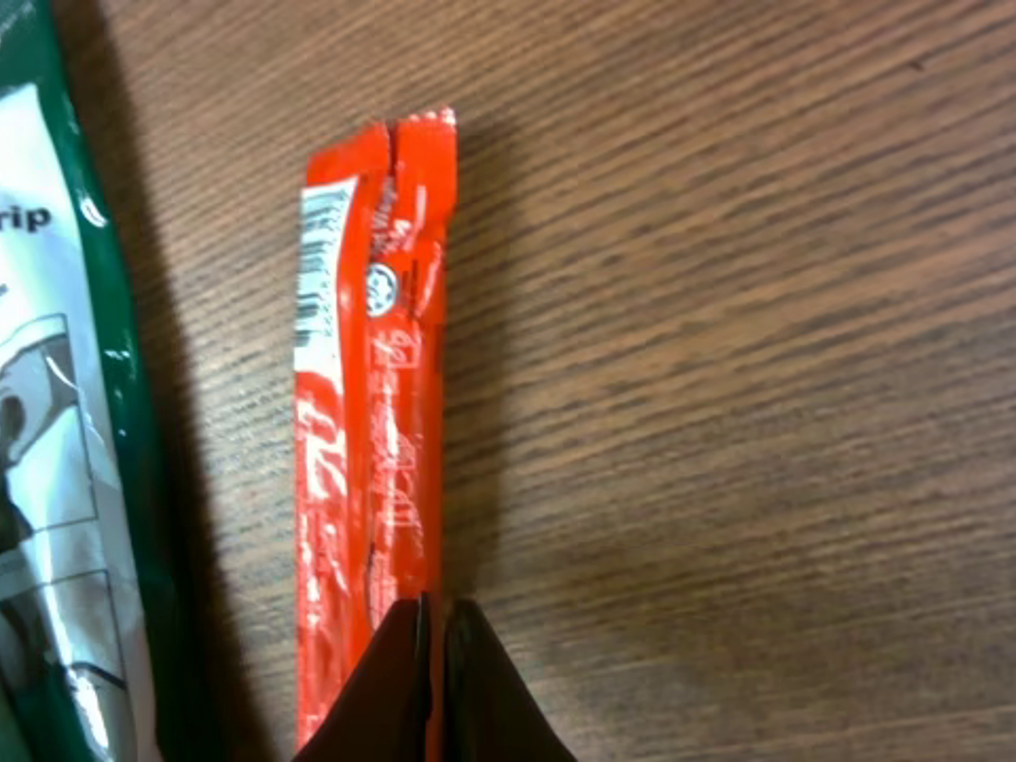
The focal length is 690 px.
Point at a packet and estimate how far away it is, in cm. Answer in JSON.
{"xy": [379, 197], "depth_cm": 10.5}
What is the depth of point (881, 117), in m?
0.097
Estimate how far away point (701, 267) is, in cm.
10.4
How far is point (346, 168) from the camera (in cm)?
10.8
